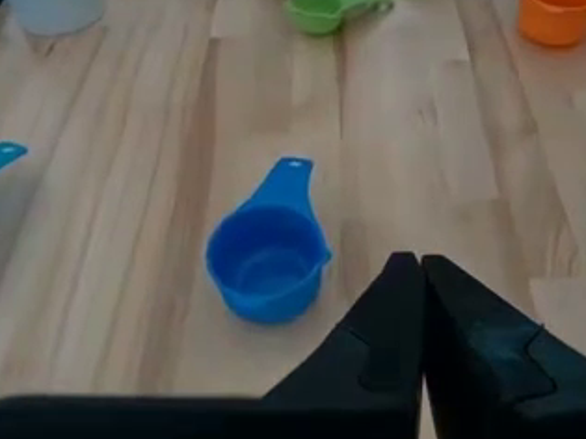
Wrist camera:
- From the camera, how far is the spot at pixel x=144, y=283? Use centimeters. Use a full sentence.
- The camera sees the spot at pixel x=144, y=283 at a depth of 46.9 centimeters.
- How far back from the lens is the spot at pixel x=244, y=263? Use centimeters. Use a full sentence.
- Looking through the camera, the spot at pixel x=244, y=263 is about 45.8 centimeters away.
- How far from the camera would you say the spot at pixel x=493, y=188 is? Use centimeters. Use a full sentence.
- Relative to the camera, the spot at pixel x=493, y=188 sits at a depth of 49.7 centimeters.
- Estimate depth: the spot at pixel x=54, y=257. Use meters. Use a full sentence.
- The spot at pixel x=54, y=257 has a depth from the camera of 0.491 meters.
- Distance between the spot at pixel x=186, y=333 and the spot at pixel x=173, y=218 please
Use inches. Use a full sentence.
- The vector from the spot at pixel x=186, y=333 to the spot at pixel x=173, y=218 has a length of 4.2 inches.
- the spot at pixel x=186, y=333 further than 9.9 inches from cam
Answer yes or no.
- yes
